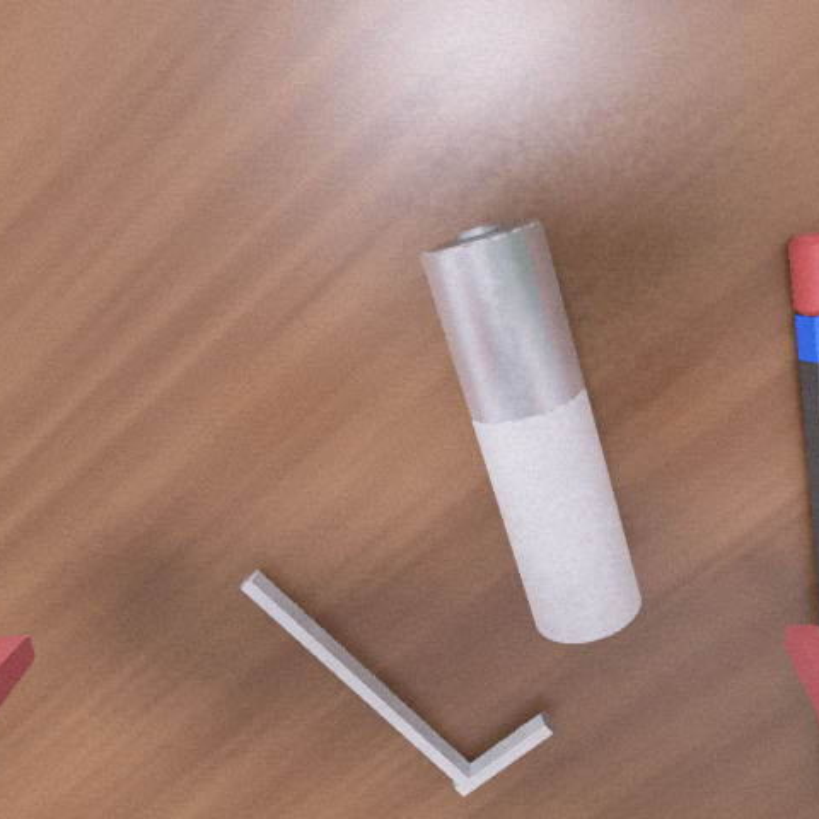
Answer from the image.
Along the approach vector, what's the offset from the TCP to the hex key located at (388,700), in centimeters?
Projected onto the approach axis, the distance from the fingertips to the hex key located at (388,700) comes to 3 centimeters.

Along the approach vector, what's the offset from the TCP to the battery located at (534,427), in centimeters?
Projected onto the approach axis, the distance from the fingertips to the battery located at (534,427) comes to 2 centimeters.

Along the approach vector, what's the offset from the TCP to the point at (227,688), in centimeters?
Projected onto the approach axis, the distance from the fingertips to the point at (227,688) comes to 4 centimeters.

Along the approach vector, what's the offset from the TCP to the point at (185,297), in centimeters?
Projected onto the approach axis, the distance from the fingertips to the point at (185,297) comes to 4 centimeters.

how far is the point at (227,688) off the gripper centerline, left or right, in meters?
The lateral offset of the point at (227,688) from the gripper fingertips is 0.04 meters to the left.

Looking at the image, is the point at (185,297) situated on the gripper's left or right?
In the photo, the point at (185,297) is found to the left of the gripper.

